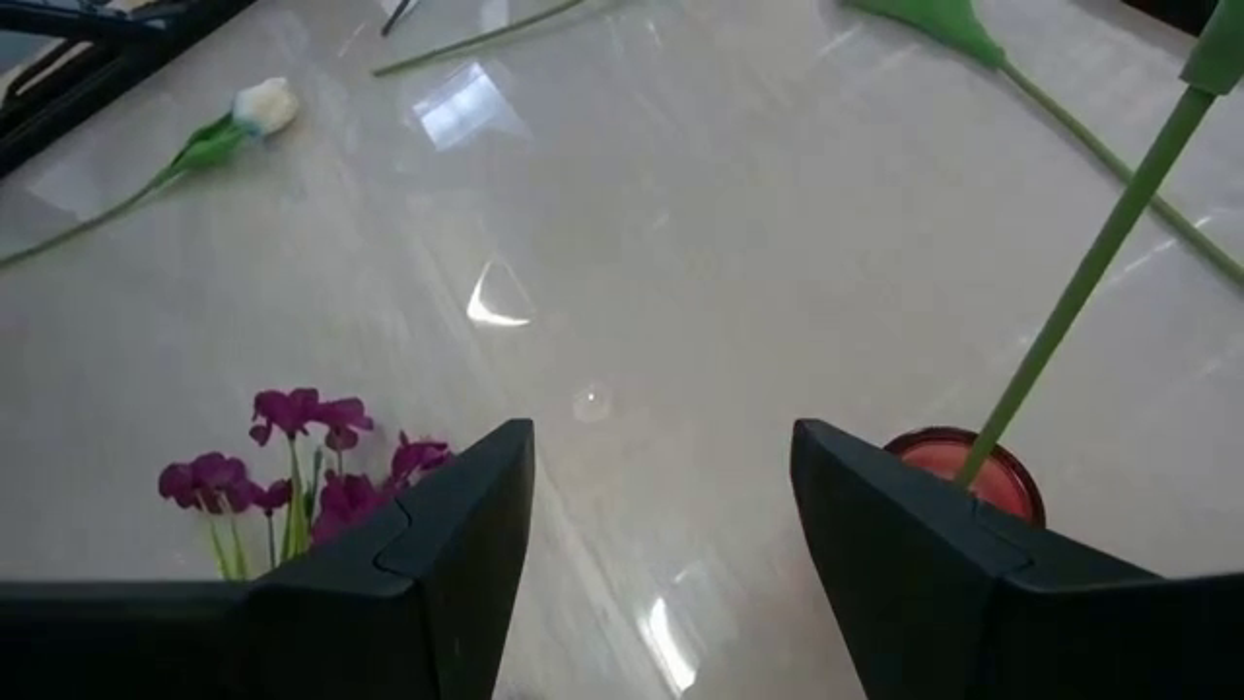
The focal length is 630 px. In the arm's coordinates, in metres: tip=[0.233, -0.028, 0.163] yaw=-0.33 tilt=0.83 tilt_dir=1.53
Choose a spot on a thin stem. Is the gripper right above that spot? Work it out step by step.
Thin stem: pixel (1194, 104)
Spot straight below the gripper: (766, 558)
Gap right in the picture ≈ 0.088 m
Gap up in the picture ≈ 0.050 m
Picture right, in the arm's axes = (cos(yaw), sin(yaw)) = (cos(-0.33), sin(-0.33)) = (0.946, -0.324)
Picture up, in the arm's axes = (-sin(yaw), cos(yaw)) = (0.324, 0.946)
Move = gap right · picture right + gap up · picture up = 0.088 · (0.946, -0.324) + 0.050 · (0.324, 0.946) = (0.099, 0.019) m
Target = tip + move = (0.233, -0.028) + (0.099, 0.019) = (0.332, -0.009) m
Length of the move = √(0.099² + 0.019²) = 0.101 m
Lined up (within 0.02 m)? 0.101 ≥ 0.02, so no
